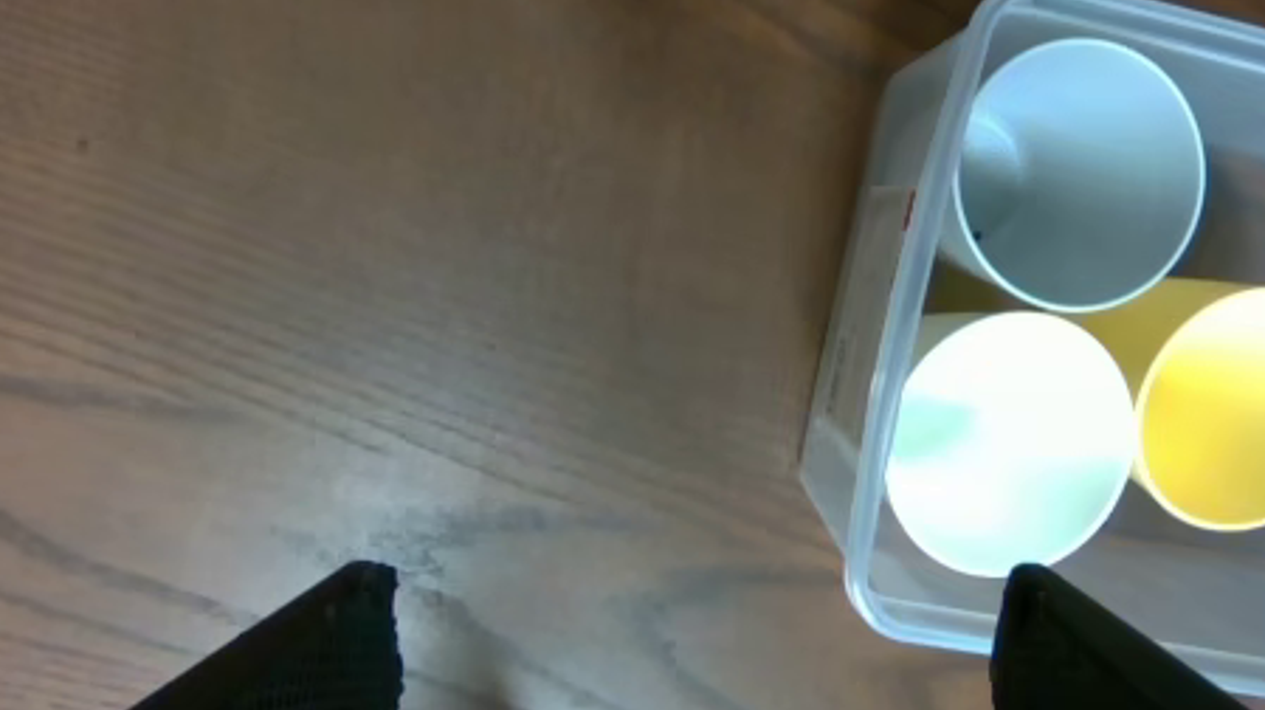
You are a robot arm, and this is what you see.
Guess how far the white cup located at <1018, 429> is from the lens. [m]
0.266 metres or so.
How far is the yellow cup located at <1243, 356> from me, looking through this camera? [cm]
Close to 28.1 centimetres.
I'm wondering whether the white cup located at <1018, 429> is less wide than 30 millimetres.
No
